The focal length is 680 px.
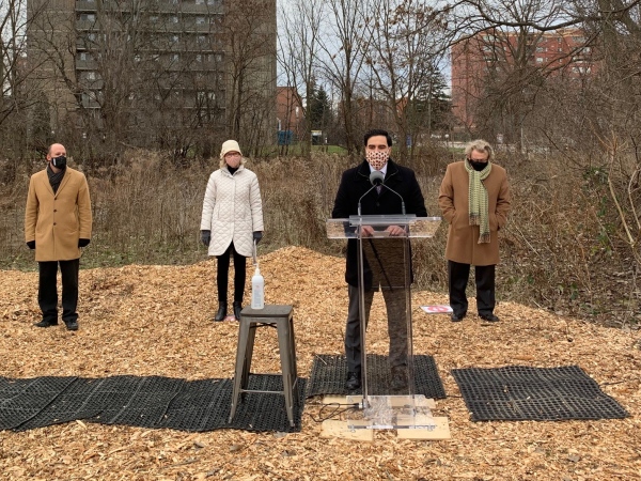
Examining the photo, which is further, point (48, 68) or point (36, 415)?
point (48, 68)

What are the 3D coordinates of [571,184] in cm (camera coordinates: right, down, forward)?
(365, -82, 998)

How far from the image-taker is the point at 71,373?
5.21m

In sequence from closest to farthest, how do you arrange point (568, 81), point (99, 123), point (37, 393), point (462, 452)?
1. point (462, 452)
2. point (37, 393)
3. point (568, 81)
4. point (99, 123)

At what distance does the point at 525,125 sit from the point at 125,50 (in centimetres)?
1391

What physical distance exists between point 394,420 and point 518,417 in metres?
0.77

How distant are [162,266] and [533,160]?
6874 mm

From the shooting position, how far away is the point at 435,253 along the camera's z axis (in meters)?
9.14

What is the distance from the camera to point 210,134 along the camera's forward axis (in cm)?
2628

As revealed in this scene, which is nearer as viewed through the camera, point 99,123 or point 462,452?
point 462,452

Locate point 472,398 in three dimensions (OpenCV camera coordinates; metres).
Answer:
(0.99, 1.03, 4.47)

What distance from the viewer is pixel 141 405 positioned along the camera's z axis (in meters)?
4.35

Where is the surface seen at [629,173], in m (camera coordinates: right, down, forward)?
(4.02, -0.87, 8.91)

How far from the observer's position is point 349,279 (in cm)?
433

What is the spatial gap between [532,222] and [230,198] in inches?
173

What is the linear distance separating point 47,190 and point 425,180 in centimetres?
715

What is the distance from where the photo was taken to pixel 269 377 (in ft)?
16.0

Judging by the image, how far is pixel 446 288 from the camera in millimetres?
8625

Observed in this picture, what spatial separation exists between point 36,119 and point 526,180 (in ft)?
48.3

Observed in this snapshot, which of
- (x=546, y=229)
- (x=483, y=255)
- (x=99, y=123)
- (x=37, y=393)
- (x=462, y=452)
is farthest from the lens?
(x=99, y=123)

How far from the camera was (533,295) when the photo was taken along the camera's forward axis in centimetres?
796

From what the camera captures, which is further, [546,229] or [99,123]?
[99,123]

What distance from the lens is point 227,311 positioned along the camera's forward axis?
6.87 m
